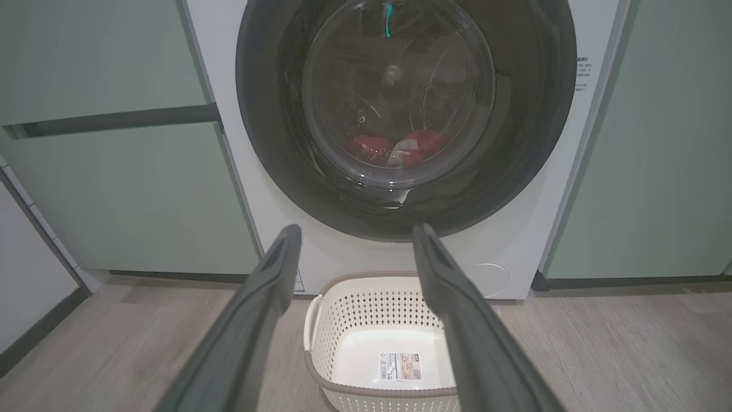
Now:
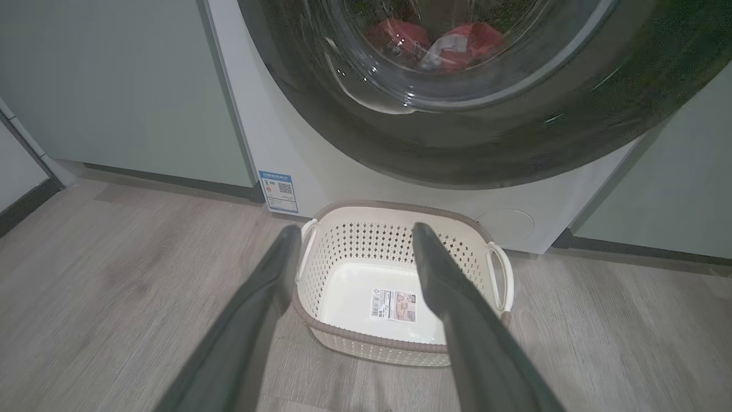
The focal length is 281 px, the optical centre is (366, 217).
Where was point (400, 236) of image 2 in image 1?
[396, 300]
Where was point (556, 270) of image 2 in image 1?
[542, 312]
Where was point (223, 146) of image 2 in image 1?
[239, 243]
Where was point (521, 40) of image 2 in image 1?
[456, 141]
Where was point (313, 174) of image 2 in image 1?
[315, 257]
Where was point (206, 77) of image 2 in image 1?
[226, 193]
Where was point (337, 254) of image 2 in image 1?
[343, 325]
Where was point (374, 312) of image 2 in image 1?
[383, 375]
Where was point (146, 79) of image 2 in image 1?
[177, 199]
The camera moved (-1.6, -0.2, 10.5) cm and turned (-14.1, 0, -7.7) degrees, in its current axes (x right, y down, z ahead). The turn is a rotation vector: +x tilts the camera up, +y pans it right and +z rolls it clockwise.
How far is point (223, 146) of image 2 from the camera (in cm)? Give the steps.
Same point in image 1: (239, 243)
Lens distortion: small
Without the rotation = (239, 243) rotated by (14.1, 0, 7.7) degrees = (239, 156)
Shift in x = 239 - 223 = 16 px
Pixels from centre = 239 - 366 = -127 px
Depth = (focal length * move right - pixels from centre * move ahead) / shift = (281 * (-1.6) - (-127) * 10.5) / 16 = (-449.6 - (-1333.5)) / 16 = 883.9 / 16 = 55.2 cm
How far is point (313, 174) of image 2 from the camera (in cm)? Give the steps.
Same point in image 1: (315, 257)
Lens distortion: small
Without the rotation = (315, 257) rotated by (14.1, 0, 7.7) degrees = (315, 180)
Shift in y = 180 - 174 = 6 px, too small to triangulate
Depth ≈ 54.9 cm
